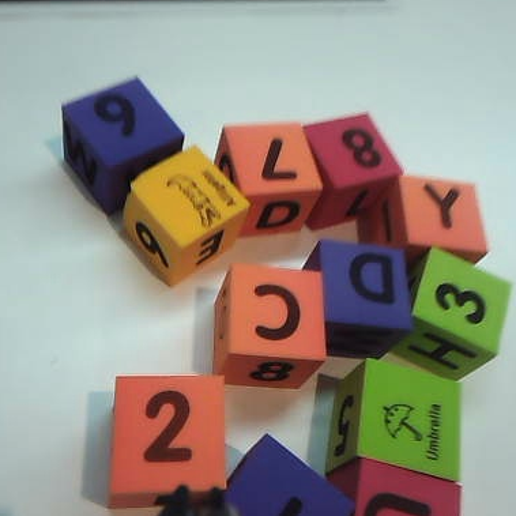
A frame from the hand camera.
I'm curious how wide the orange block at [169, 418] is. around 4.8 cm
